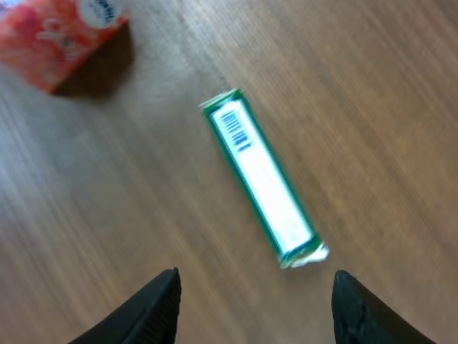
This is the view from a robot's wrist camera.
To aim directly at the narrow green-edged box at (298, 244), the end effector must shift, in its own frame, down.
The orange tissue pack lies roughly 16.6 cm from the fingertips.
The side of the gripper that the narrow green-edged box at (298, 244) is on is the right.
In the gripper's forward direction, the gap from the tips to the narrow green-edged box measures 5.7 cm.
